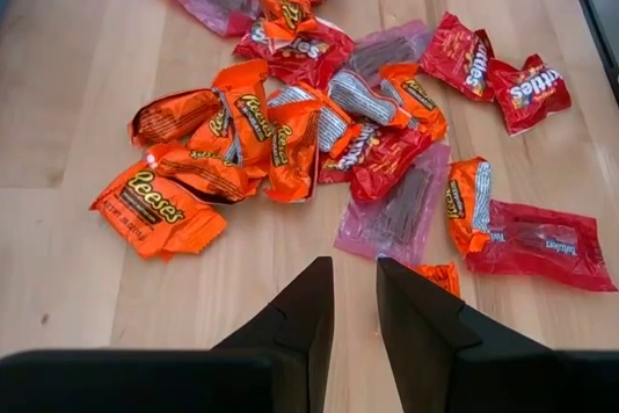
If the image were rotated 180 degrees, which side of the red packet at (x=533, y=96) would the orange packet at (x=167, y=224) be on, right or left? right
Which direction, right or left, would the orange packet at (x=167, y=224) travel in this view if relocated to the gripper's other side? right
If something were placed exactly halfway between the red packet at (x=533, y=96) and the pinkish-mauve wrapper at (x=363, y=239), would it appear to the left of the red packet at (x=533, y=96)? yes
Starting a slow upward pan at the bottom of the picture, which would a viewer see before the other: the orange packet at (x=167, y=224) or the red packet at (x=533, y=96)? the orange packet
